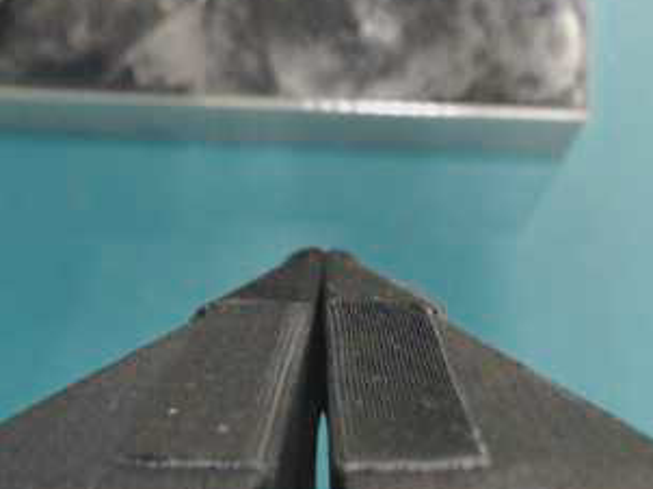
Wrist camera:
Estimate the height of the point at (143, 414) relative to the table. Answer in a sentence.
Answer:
It's 17.4 centimetres up.
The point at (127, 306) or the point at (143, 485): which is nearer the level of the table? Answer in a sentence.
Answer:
It's the point at (127, 306).
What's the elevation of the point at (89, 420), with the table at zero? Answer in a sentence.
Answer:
Its height is 17.4 centimetres.
